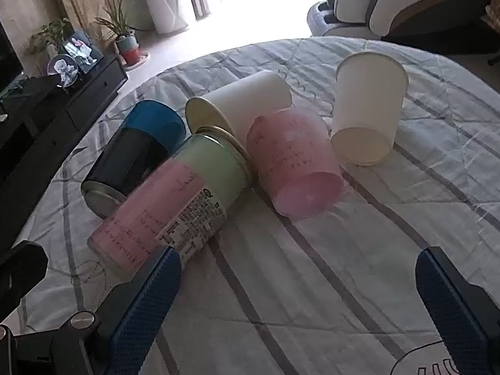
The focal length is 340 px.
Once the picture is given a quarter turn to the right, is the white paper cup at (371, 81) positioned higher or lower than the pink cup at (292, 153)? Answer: lower
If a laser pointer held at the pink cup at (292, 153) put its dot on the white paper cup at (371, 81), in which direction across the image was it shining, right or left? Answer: right
